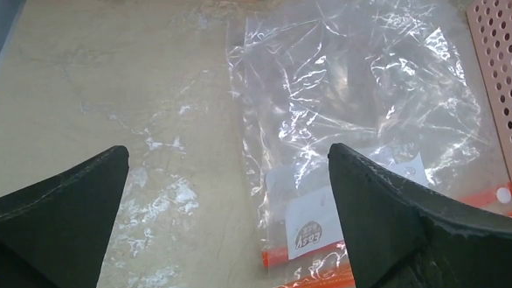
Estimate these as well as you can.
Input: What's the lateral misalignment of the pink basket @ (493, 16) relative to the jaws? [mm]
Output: Just about 289 millimeters to the right.
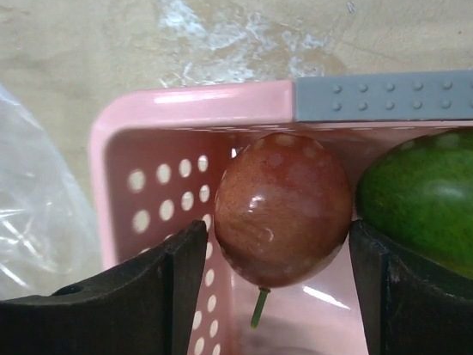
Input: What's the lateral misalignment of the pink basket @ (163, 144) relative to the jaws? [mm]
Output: Just about 43 millimeters to the left.
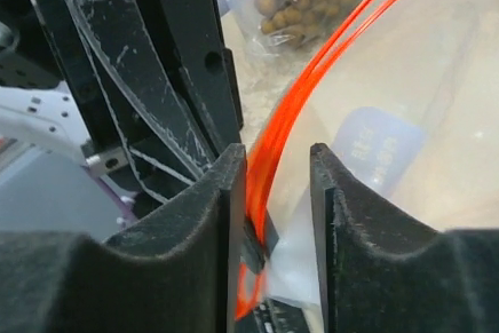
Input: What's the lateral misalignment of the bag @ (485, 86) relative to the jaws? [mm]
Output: Just about 198 millimeters to the right.
